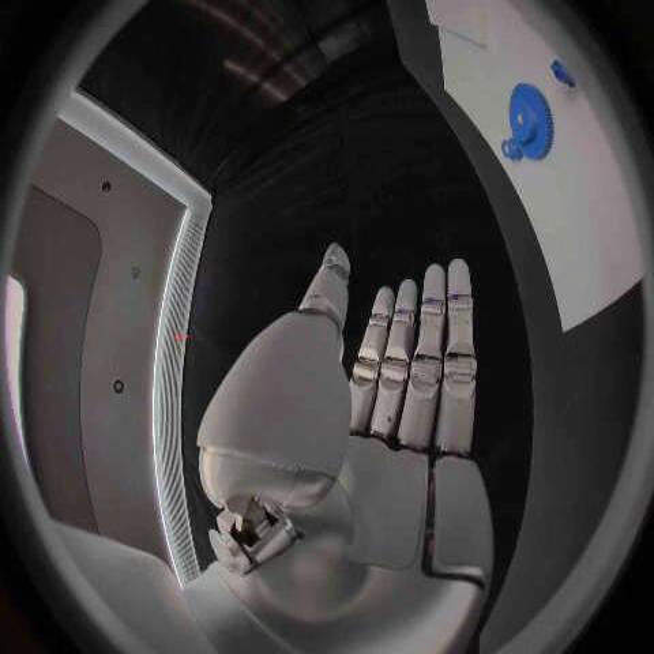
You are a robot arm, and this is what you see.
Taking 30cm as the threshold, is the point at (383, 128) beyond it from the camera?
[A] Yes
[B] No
[A] Yes
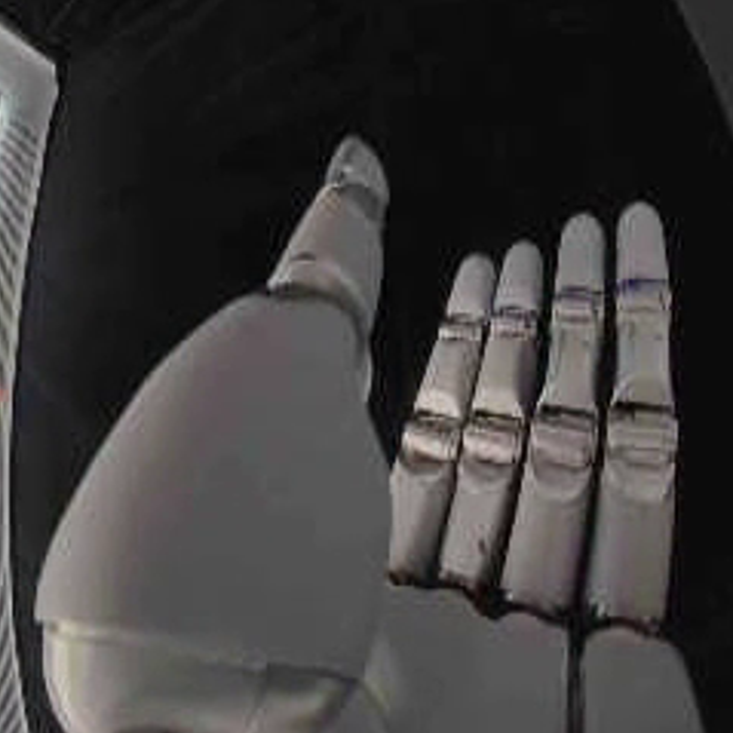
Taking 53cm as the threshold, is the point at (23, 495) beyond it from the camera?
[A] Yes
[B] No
[A] Yes
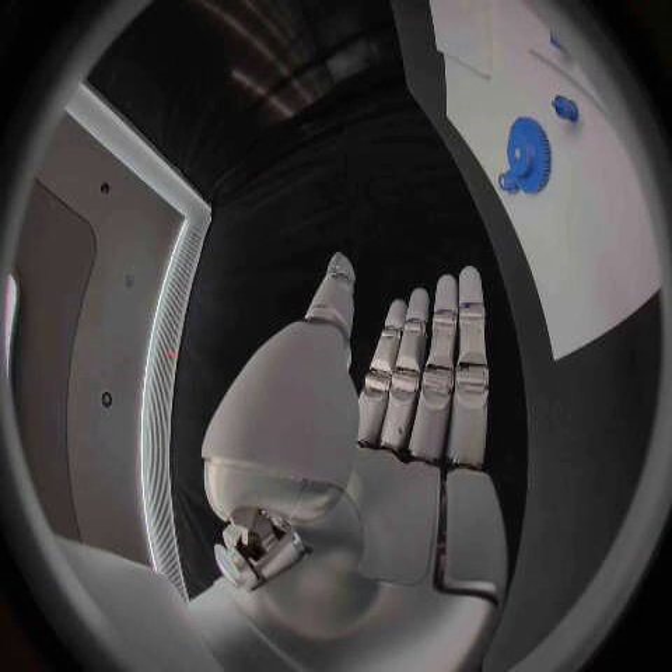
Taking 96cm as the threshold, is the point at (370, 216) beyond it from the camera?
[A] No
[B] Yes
[A] No
